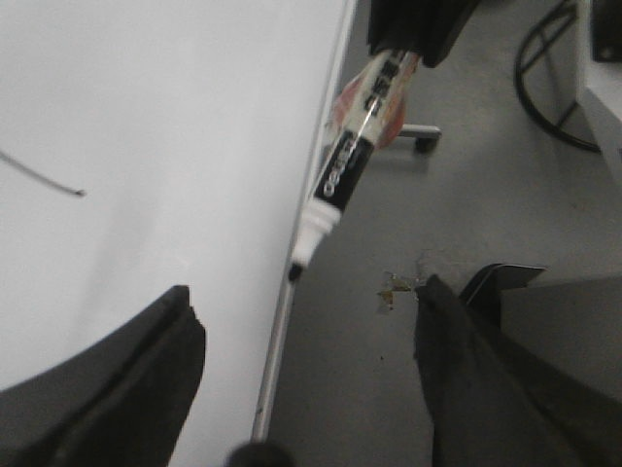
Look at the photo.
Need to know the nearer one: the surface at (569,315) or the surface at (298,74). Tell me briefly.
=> It's the surface at (298,74).
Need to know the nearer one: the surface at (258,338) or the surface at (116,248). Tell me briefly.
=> It's the surface at (116,248).
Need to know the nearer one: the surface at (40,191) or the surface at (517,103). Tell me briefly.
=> It's the surface at (40,191).
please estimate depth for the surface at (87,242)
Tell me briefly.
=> About 31.9 centimeters from the camera.
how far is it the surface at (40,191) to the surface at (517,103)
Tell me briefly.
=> Straight line: 122.5 centimeters.
